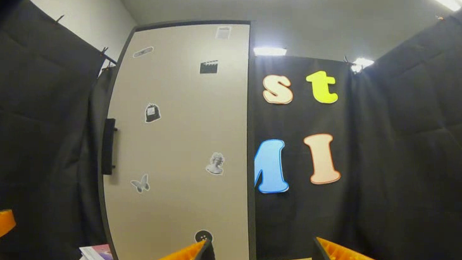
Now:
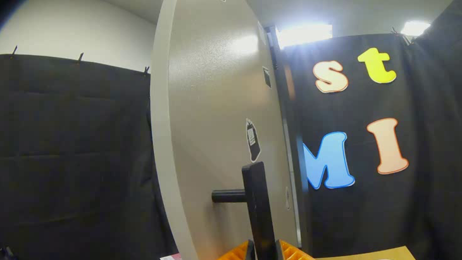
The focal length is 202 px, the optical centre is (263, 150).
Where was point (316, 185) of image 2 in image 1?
hidden
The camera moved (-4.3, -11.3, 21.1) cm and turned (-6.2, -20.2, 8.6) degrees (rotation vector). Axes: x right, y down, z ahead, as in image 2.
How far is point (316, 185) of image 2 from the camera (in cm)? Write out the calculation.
Match in image 1: hidden, so can't triangulate
Depth ≈ 90.0 cm
